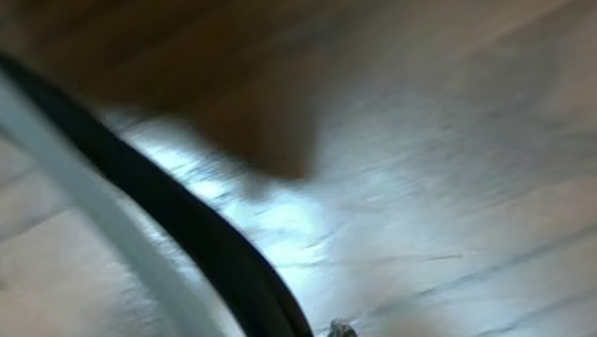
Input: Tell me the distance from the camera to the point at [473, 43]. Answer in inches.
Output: 4.2
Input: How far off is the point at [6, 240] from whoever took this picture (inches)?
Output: 4.5
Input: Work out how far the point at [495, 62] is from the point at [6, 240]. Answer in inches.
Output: 4.0
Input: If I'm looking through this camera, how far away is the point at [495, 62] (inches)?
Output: 4.3
